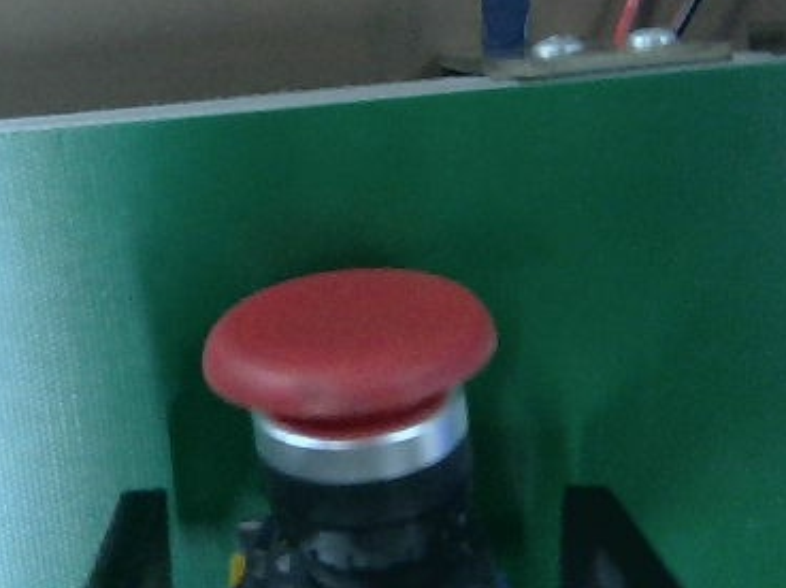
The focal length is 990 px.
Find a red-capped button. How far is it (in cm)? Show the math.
Position in the image: (348, 348)
Edges: (205, 353), (493, 353)
Apparent size = 493 - 205 = 288 px
Physical size ~ 4.0 cm
Distance from the camera = focal length * physical size / apparent size = 990 * 4.0 / 288 = 13.8 cm
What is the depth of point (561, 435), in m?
0.160
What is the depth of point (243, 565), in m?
0.149
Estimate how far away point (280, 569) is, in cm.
14.5
